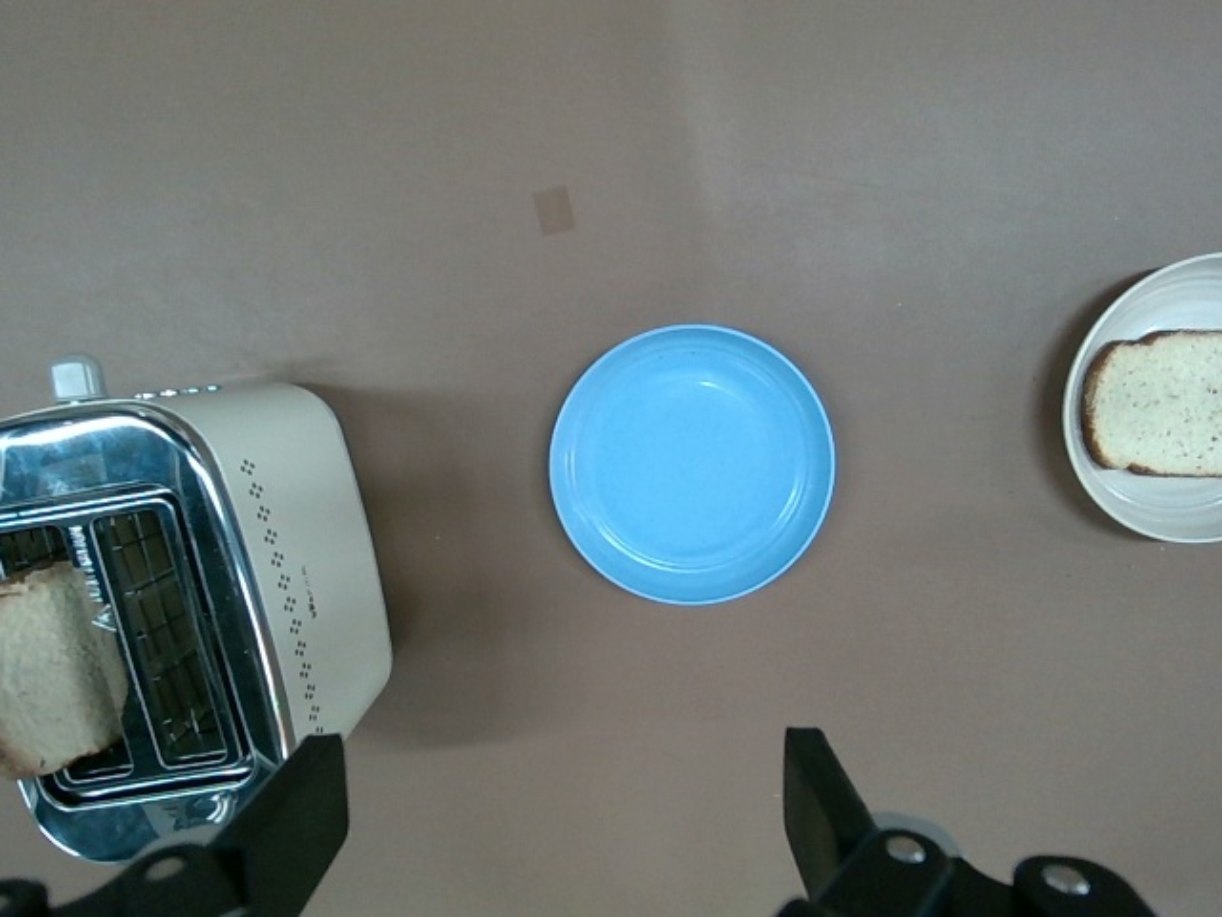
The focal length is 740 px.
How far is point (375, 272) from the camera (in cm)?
52.1
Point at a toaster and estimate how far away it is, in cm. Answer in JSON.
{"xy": [205, 507], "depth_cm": 36.6}
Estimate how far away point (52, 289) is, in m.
0.528
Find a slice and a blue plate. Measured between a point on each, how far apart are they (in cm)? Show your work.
Slice: at (1152, 396), depth ≈ 50.6 cm
Blue plate: at (694, 449), depth ≈ 53.0 cm
Offset in the image plane ≈ 31.7 cm
Depth offset = 53.0 - 50.6 = 2.4 cm
Straight-line distance = √(offset in the image plane² + depth offset²) = √(31.7² + 2.4²) = 31.8 cm
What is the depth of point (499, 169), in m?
0.507
